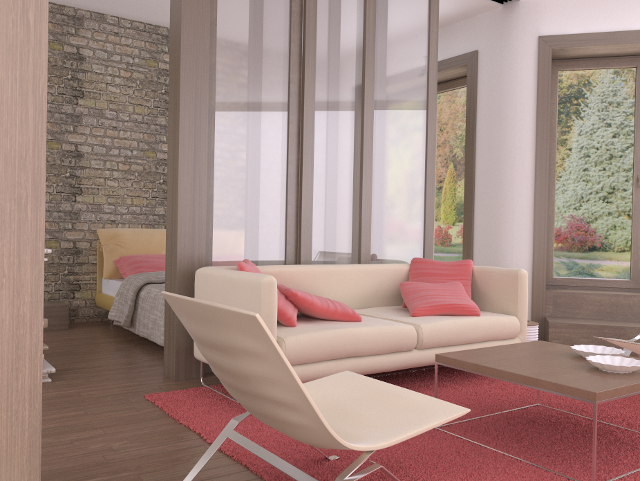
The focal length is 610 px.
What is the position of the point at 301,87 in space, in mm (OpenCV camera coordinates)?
(-140, -1161, 4656)

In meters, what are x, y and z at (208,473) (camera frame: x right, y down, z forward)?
(-0.45, 0.94, 2.47)

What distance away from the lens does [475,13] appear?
6250 mm

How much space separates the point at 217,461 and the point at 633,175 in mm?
5088

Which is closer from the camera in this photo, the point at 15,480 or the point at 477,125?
the point at 15,480

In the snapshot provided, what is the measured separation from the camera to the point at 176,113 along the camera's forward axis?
13.0 feet

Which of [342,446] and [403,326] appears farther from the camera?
[403,326]

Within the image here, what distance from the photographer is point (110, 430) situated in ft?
9.69

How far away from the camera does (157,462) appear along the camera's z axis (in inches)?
101

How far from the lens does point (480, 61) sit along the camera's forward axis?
6.26 meters

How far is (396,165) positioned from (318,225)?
2.95 ft

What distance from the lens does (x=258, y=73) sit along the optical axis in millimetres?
4393

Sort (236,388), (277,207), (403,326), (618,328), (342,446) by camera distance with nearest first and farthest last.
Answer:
(342,446) < (236,388) < (403,326) < (277,207) < (618,328)

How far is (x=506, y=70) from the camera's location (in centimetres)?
600

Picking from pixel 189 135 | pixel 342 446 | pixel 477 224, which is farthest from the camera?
pixel 477 224

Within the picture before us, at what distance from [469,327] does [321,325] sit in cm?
107

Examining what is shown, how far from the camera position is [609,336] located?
5.33m

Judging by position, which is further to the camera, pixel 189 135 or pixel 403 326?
pixel 189 135

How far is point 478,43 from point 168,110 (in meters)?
3.62

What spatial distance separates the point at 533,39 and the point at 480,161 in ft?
4.07

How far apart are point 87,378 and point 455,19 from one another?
16.4 ft

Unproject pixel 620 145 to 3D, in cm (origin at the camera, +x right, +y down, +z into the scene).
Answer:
(292, -92, 601)

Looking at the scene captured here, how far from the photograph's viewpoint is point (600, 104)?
238 inches
